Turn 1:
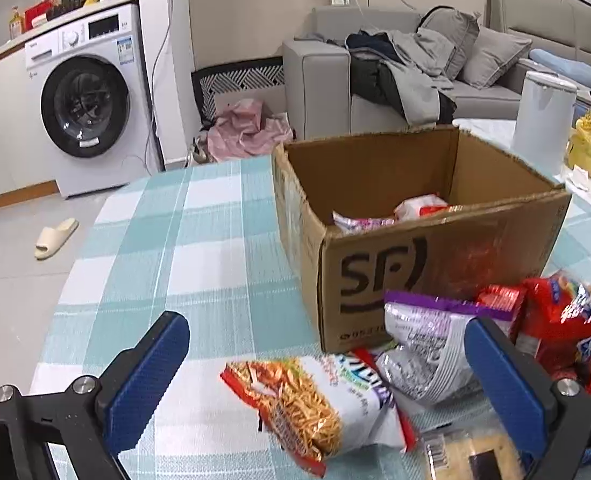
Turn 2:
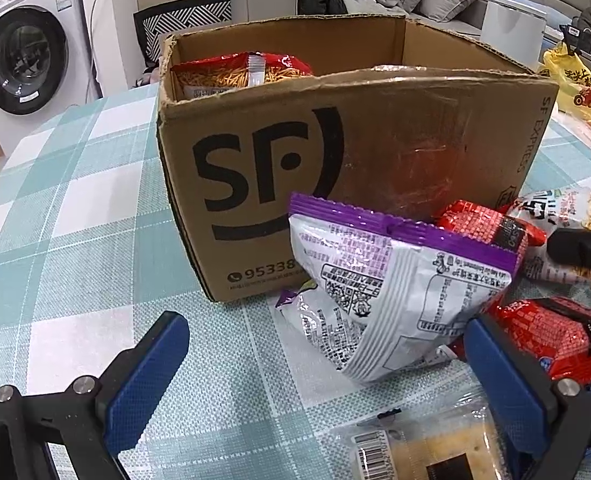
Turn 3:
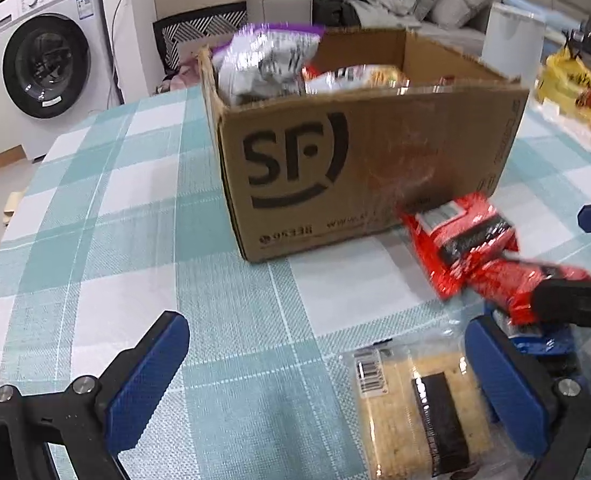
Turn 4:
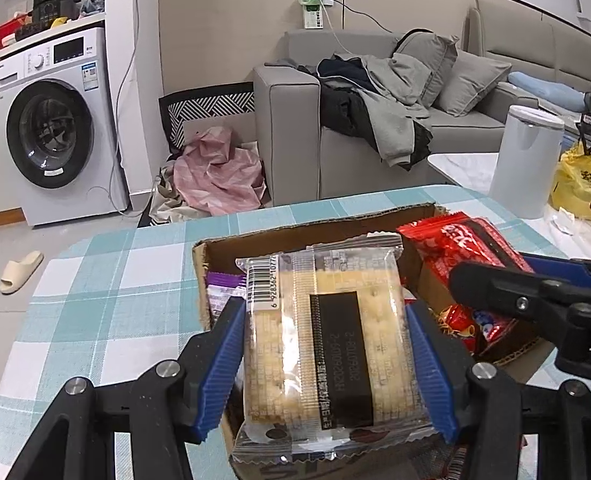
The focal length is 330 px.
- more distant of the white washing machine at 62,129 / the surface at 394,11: The surface at 394,11.
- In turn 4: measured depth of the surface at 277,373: 0.09 m.
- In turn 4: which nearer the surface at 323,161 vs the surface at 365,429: The surface at 365,429.
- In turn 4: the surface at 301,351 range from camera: 0.09 m.
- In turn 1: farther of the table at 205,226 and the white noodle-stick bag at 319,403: The table.
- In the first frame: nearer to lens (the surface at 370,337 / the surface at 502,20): The surface at 370,337.
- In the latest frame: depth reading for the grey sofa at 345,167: 1.47 m.
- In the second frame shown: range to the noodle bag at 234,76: 0.20 m.
